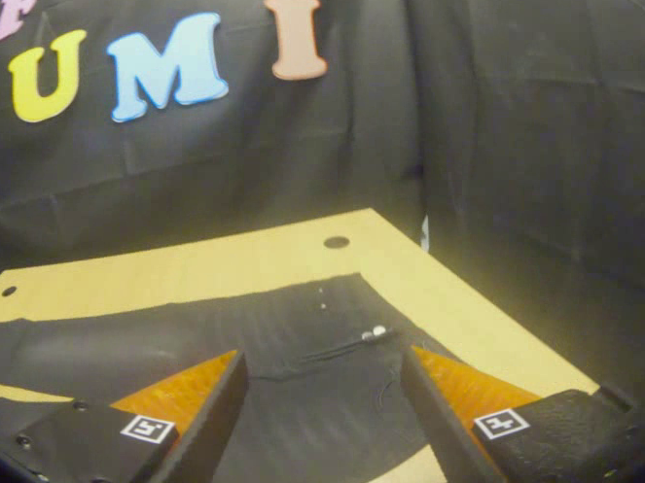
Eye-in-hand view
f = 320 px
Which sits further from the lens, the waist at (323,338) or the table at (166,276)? table
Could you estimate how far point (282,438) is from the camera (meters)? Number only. 0.231
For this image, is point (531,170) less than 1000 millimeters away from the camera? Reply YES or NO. YES.
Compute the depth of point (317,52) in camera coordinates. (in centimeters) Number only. 72.4
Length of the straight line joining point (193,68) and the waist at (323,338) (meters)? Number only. 0.779
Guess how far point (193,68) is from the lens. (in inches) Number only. 25.4
